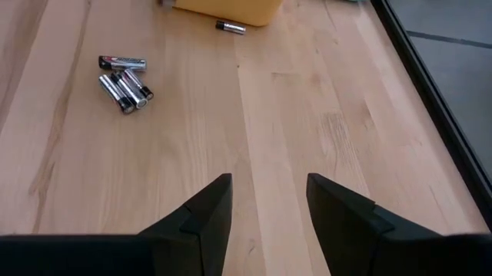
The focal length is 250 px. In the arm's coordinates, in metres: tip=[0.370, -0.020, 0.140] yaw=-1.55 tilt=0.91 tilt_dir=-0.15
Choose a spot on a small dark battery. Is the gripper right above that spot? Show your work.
Small dark battery: pixel (132, 79)
Where the gripper would land: (225, 237)
Offset right in the picture ≈ -0.114 m
Offset up in the picture ≈ 0.158 m
Picture right, in the arm's axes = (cos(yaw), sin(yaw)) = (cos(-1.55), sin(-1.55)) = (0.021, -1.000)
Picture up, in the arm's axes = (-sin(yaw), cos(yaw)) = (1.000, 0.021)
Move = offset right * picture right + offset up * picture up = -0.114 * (0.021, -1.000) + 0.158 * (1.000, 0.021) = (0.156, 0.117) m
Target = tip + move = (0.370, -0.020) + (0.156, 0.117) = (0.526, 0.097) m
Length of the move = sqrt(0.156^2 + 0.117^2) = 0.195 m
Lined up (within 0.02 m)? 0.195 >= 0.02, so no
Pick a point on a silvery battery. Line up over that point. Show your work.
Silvery battery: pixel (110, 62)
Where the gripper would land: (225, 237)
Offset right in the picture ≈ -0.141 m
Offset up in the picture ≈ 0.178 m
Picture right, in the arm's axes = (cos(yaw), sin(yaw)) = (cos(-1.55), sin(-1.55)) = (0.021, -1.000)
Picture up, in the arm's axes = (-sin(yaw), cos(yaw)) = (1.000, 0.021)
Move = offset right * picture right + offset up * picture up = -0.141 * (0.021, -1.000) + 0.178 * (1.000, 0.021) = (0.175, 0.145) m
Target = tip + move = (0.370, -0.020) + (0.175, 0.145) = (0.545, 0.125) m
Length of the move = sqrt(0.175^2 + 0.145^2) = 0.227 m
Lined up before moving (within 0.02 m)? 0.227 >= 0.02, so no
